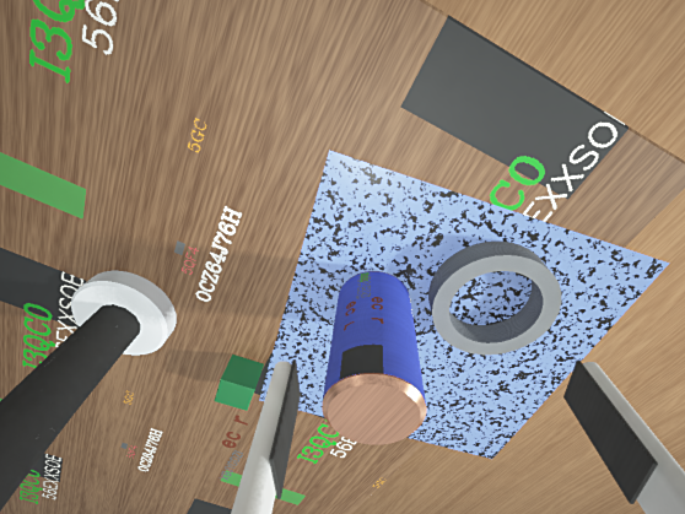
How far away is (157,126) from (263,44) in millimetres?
101

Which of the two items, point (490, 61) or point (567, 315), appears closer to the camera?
point (490, 61)

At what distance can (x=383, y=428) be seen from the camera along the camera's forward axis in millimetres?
224

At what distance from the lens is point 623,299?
11.94 inches

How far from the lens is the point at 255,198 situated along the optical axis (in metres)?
0.284

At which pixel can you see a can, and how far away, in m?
[373, 363], 0.212 m

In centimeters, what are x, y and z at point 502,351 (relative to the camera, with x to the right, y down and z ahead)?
(14.5, 8.5, 31.2)

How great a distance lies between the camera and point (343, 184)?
0.272 metres

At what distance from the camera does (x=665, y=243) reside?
3.138ft

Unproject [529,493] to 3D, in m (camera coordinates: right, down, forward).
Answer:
(0.868, 1.099, 1.614)

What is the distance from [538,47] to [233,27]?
2.617ft

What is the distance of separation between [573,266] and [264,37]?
0.298 m

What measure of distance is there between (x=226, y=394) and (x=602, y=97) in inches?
38.89

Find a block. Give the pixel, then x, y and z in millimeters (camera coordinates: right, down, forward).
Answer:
(238, 382), at (-102, 123, 349)

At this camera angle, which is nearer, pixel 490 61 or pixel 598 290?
pixel 490 61

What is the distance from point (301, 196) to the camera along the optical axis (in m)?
0.280

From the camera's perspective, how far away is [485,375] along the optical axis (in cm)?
36.2

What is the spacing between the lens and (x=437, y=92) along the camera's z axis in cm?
23.4
